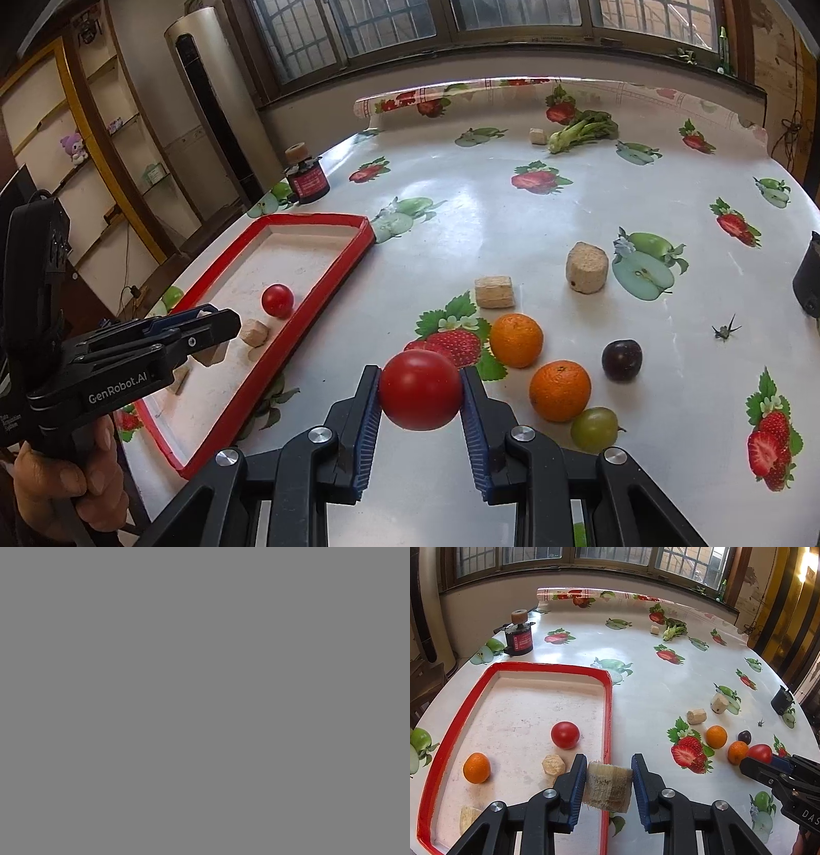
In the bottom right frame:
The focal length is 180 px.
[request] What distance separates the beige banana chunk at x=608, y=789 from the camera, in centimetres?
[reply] Its depth is about 10.4cm.
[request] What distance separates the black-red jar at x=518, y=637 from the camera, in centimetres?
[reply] Its depth is about 30.4cm.
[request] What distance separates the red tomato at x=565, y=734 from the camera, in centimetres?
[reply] Its depth is about 19.3cm.
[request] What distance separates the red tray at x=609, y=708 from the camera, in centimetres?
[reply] Its depth is about 22.6cm.
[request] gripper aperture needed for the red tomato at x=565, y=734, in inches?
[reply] I'd estimate 1.3in.
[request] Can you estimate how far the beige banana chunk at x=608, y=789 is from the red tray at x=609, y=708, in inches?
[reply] It comes to 5.2in.
